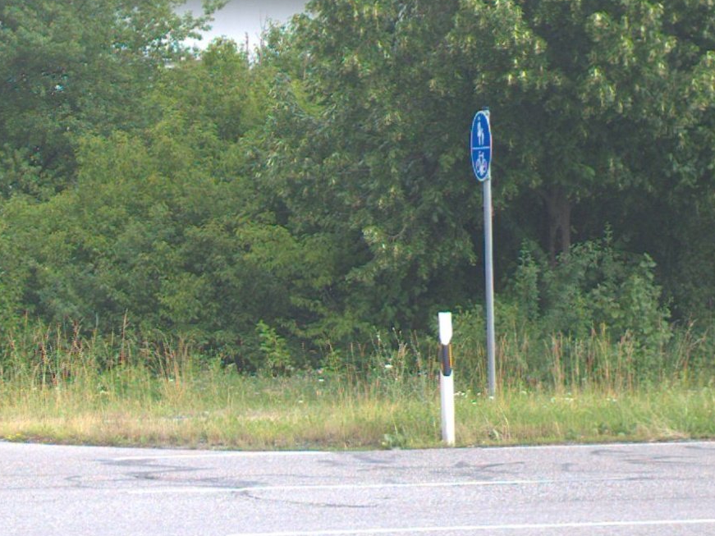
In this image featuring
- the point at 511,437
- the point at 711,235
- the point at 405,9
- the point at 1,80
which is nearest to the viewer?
the point at 511,437

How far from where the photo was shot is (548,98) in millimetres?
29199

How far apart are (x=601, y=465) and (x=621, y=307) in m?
11.7

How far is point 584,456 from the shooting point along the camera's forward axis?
20.1 m

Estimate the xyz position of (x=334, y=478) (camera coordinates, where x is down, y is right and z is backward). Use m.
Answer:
(1.35, -0.15, -18.08)

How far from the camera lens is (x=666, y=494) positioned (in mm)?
16642

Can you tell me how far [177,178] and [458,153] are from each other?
436cm

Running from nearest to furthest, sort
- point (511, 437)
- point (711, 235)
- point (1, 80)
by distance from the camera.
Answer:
point (511, 437), point (711, 235), point (1, 80)

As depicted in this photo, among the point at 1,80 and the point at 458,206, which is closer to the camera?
the point at 458,206

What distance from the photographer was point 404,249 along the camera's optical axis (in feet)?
98.1

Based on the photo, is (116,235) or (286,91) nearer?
(116,235)

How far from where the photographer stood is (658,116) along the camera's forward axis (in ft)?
96.9

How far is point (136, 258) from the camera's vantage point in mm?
33193

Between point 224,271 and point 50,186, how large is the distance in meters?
3.00

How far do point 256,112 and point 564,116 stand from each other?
23.0ft

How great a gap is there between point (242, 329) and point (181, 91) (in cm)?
656

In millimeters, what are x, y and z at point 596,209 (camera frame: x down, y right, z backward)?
(-728, 3010, -35703)

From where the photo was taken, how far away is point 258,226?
33.0 meters

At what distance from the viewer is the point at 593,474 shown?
18306 mm

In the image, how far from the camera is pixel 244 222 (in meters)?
32.4

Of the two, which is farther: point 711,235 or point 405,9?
point 711,235

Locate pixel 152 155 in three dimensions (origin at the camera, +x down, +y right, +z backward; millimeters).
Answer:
(-1337, -2456, -33581)

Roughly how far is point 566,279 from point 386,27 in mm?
3715
